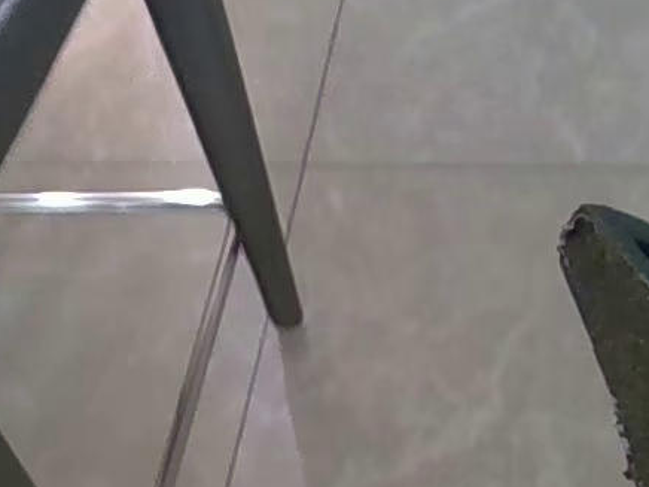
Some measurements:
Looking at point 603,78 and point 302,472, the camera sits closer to point 302,472.
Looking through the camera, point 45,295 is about 40 in away.
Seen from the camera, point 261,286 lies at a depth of 35 in.
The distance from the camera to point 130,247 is 41 in.
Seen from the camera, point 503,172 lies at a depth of 41 in.
